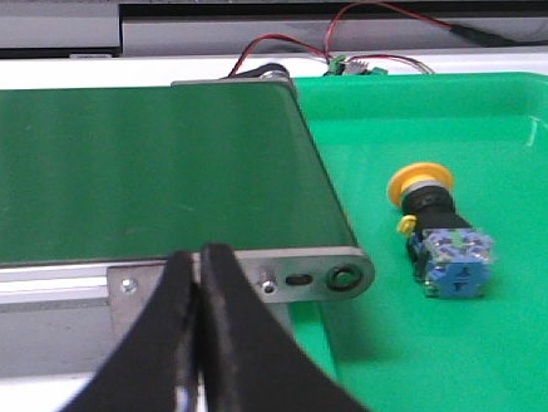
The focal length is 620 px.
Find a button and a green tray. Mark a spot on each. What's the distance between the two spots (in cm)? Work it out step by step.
Button: at (439, 227), depth ≈ 33.7 cm
Green tray: at (537, 368), depth ≈ 29.5 cm
Gap across the image ≈ 6.6 cm
Depth gap = 33.7 - 29.5 = 4.2 cm
Total distance = sqrt(gap across the image^2 + depth gap^2) = sqrt(6.6^2 + 4.2^2) = 7.8 cm
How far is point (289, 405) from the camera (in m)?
0.066
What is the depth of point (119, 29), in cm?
57.0
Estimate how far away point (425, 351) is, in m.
0.303
